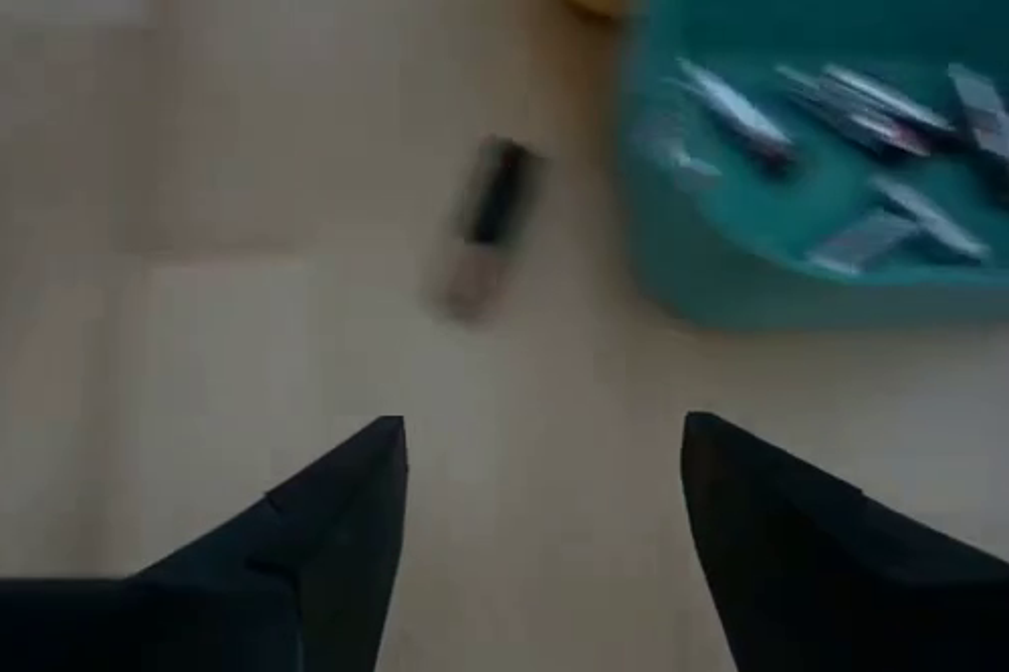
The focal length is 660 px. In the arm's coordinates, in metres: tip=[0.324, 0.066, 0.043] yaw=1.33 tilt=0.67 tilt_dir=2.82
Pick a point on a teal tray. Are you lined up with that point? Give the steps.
Teal tray: at (727, 257)
Where the gripper would land if it went straight down: (499, 476)
Error right in the picture ≈ 0.041 m
Error up in the picture ≈ 0.038 m
Picture right, in the arm's axes = (cos(yaw), sin(yaw)) = (cos(1.33), sin(1.33)) = (0.238, 0.971)
Picture up, in the arm's axes = (-sin(yaw), cos(yaw)) = (-0.971, 0.238)
Move = error right × picture right + error up × picture up = 0.041 × (0.238, 0.971) + 0.038 × (-0.971, 0.238) = (-0.027, 0.049) m
New position = tip + move = (0.324, 0.066) + (-0.027, 0.049) = (0.297, 0.115) m
Length of the move = √((-0.027)² + 0.049²) = 0.056 m
Lined up (within 0.02 m)? 0.056 ≥ 0.02, so no
